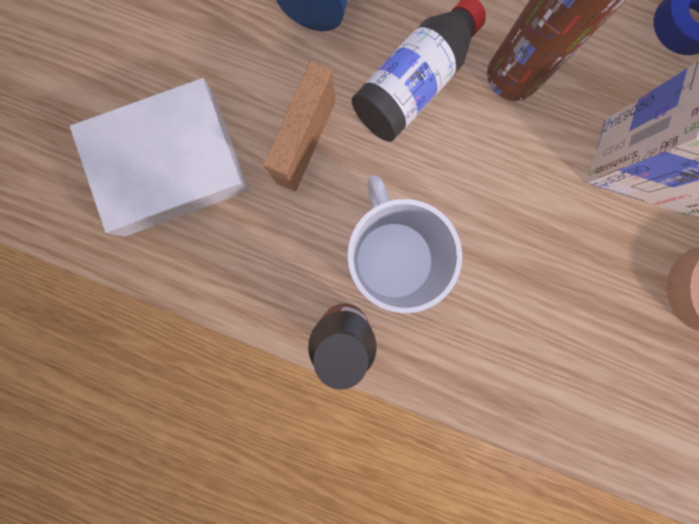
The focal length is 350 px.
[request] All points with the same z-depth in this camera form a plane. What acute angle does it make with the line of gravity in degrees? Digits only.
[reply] 87
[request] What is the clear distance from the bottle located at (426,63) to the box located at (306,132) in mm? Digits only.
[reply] 18
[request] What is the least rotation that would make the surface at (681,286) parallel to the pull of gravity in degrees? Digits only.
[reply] 4
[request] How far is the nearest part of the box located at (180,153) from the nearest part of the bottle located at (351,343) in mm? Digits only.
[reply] 135
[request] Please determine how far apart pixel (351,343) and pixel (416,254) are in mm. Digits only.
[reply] 155
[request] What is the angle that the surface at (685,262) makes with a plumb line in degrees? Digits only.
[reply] 5
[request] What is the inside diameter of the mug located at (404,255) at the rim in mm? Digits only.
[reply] 78
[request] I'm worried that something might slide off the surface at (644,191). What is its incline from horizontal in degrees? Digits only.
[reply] 90
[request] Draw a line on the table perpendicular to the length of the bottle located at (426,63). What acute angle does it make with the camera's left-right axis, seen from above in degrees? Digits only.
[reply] 42
